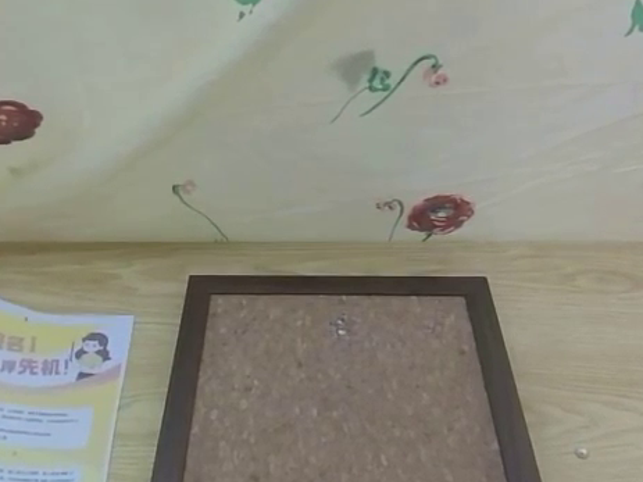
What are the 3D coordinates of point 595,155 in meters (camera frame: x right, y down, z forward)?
(0.255, -0.089, 0.634)

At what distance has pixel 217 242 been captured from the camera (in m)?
0.742

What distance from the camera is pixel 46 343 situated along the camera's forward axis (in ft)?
2.043

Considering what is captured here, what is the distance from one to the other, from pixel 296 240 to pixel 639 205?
1.165 ft

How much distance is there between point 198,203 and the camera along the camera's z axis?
685 mm

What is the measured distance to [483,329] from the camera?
628mm

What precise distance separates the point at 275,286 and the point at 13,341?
0.855 feet

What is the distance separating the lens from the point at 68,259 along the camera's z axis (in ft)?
2.374

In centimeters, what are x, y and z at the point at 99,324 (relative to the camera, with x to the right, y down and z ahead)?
(-22.3, 9.3, 64.8)

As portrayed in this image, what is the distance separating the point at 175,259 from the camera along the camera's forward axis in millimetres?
715

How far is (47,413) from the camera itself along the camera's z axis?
0.570 meters

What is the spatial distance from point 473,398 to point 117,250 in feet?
1.374

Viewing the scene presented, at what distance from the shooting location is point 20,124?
1.914 ft

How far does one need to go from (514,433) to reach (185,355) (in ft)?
0.957

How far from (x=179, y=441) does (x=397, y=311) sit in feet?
0.791

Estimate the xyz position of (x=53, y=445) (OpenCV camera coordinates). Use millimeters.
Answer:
(-230, 194, 552)

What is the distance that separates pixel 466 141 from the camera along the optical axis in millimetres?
614
